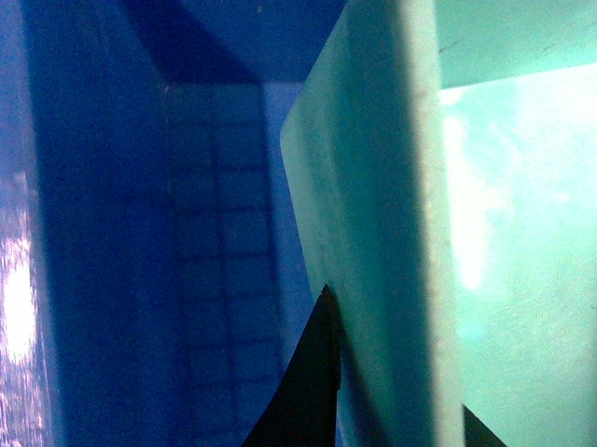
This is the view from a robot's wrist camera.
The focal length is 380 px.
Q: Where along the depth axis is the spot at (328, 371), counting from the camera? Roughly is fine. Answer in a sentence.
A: Looking through the camera, the spot at (328, 371) is about 0.07 m away.
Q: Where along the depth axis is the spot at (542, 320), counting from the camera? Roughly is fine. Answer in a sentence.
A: Looking through the camera, the spot at (542, 320) is about 0.16 m away.
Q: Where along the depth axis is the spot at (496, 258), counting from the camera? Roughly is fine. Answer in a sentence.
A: Looking through the camera, the spot at (496, 258) is about 0.16 m away.
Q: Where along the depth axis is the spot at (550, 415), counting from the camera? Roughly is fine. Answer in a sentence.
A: Looking through the camera, the spot at (550, 415) is about 0.16 m away.
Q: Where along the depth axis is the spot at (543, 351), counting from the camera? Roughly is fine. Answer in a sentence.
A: Looking through the camera, the spot at (543, 351) is about 0.16 m away.
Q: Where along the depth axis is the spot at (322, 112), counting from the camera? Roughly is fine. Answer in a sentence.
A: Looking through the camera, the spot at (322, 112) is about 0.09 m away.
